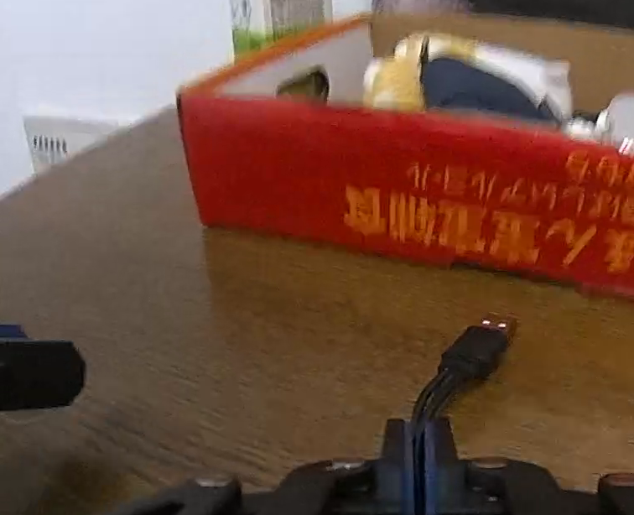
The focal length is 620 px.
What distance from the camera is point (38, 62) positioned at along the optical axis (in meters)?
1.08

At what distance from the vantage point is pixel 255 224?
303 millimetres

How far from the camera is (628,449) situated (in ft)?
0.56

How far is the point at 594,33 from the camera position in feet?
1.24

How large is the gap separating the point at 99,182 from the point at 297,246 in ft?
0.57

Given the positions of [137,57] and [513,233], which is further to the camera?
[137,57]

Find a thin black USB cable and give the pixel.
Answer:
(470,353)

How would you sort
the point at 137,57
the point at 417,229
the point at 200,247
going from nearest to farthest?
the point at 417,229, the point at 200,247, the point at 137,57

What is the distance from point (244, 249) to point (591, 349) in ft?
0.54

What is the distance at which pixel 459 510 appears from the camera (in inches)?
3.49

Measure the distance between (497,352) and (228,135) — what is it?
15.5 centimetres

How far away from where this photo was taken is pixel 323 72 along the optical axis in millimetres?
401

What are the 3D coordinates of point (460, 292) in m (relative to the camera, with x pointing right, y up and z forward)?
(0.058, -0.014, 0.249)

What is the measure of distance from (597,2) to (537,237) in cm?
32.5

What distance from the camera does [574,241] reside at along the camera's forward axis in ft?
0.75

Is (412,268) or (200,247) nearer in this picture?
(412,268)

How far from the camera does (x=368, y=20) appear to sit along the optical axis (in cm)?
45.1

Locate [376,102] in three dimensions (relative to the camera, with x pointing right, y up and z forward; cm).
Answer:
(3.3, 8.9, 35.2)
